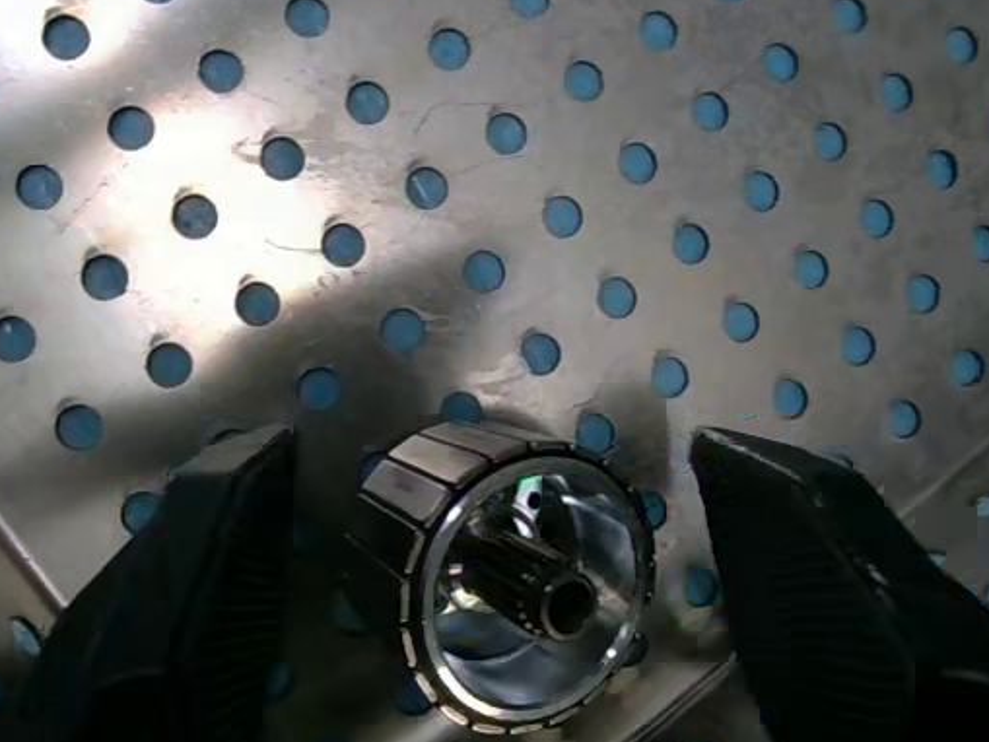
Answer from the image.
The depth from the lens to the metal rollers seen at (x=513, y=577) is 0.091 metres.
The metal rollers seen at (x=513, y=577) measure 0.034 metres across.
